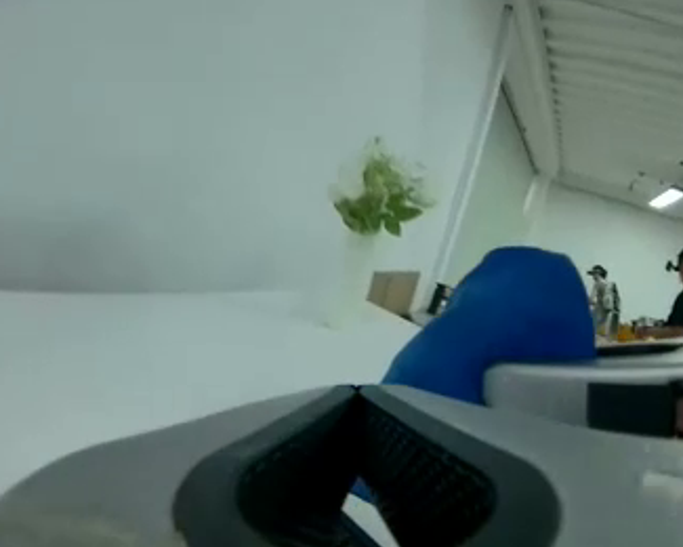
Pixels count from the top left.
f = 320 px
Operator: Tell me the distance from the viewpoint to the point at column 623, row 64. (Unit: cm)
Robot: 149.8
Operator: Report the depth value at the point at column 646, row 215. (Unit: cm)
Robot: 326.2
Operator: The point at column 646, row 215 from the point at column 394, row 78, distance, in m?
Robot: 4.644
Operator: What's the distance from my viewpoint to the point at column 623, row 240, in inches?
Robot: 135.7
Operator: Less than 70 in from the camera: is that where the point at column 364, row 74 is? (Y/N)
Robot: Y
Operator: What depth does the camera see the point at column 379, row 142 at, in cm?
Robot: 43.4
